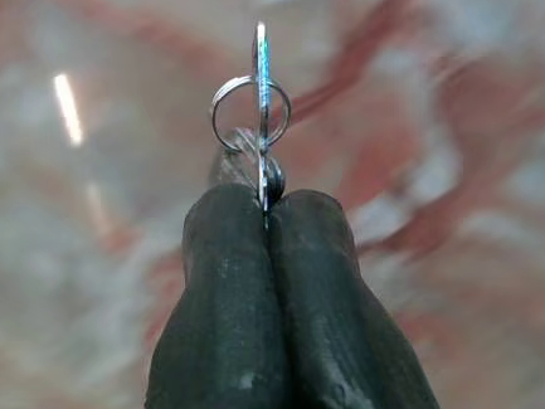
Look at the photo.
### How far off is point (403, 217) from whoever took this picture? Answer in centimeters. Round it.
about 26 centimeters

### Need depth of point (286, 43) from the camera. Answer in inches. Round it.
about 9 inches

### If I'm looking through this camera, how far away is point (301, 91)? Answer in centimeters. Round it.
about 24 centimeters

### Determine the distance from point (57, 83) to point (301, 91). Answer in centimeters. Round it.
about 13 centimeters

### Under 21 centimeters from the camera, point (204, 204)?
yep

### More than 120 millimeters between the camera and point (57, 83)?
yep

